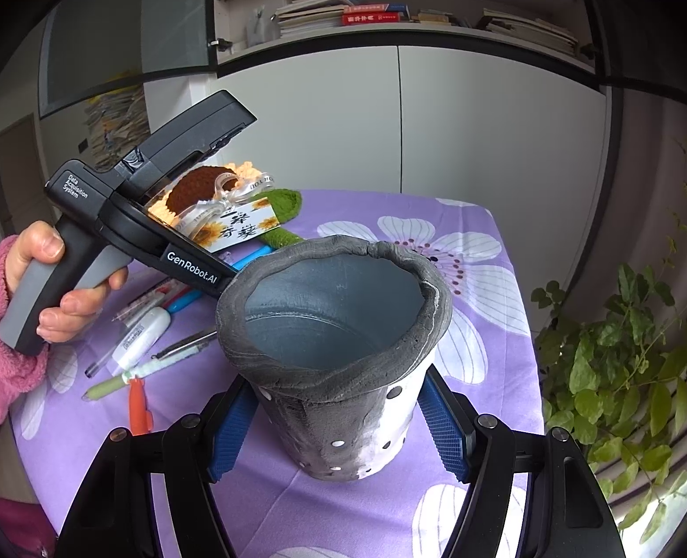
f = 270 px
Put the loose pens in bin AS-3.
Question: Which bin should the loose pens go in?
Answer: The loose pens should go in bin AS-3.

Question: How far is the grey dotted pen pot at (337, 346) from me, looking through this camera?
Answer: roughly 123 millimeters

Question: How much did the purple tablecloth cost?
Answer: The photo can't show that.

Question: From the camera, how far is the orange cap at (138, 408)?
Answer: roughly 130 millimeters

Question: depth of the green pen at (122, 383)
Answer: roughly 149 millimeters

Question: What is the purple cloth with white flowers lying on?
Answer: The purple flowered cloth is lying over a table.

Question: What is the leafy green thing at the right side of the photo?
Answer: It is a plant with many green leaves.

